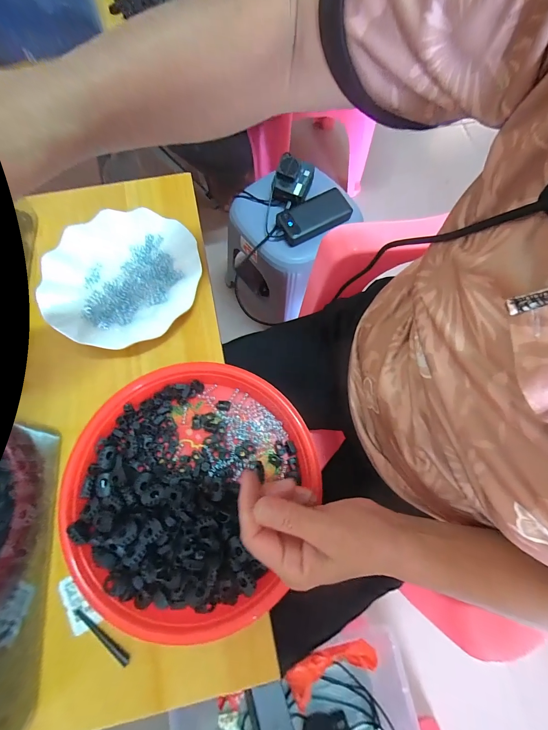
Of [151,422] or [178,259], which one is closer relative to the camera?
[151,422]

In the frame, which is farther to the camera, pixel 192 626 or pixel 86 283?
pixel 86 283

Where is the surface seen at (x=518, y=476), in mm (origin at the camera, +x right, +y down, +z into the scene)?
(158, 72, 192)

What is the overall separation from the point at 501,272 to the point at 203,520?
298mm

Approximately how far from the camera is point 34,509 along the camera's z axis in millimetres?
273

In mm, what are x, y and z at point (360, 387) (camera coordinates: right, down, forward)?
(100, 26, 344)

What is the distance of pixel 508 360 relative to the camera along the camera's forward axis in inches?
7.41

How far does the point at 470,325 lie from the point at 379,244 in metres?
0.27

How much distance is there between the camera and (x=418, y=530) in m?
0.24

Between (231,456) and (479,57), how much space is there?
0.33 m

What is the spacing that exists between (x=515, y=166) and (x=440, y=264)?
0.222 feet

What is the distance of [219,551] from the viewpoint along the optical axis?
258 millimetres

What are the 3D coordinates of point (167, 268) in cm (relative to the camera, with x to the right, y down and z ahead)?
(-13.2, -12.0, 36.9)

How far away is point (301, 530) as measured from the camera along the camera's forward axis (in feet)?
0.66

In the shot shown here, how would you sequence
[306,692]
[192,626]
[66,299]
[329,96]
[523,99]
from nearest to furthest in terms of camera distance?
[523,99] < [329,96] < [192,626] < [66,299] < [306,692]

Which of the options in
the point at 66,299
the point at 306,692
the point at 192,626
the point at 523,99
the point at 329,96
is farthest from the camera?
the point at 306,692

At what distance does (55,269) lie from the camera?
35.9 centimetres

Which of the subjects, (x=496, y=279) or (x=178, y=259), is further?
(x=178, y=259)

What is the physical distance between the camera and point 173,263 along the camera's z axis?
0.37 meters

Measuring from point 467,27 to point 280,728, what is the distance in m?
0.76

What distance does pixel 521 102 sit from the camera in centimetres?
16.0

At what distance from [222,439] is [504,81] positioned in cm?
33.6

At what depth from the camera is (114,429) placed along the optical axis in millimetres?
312
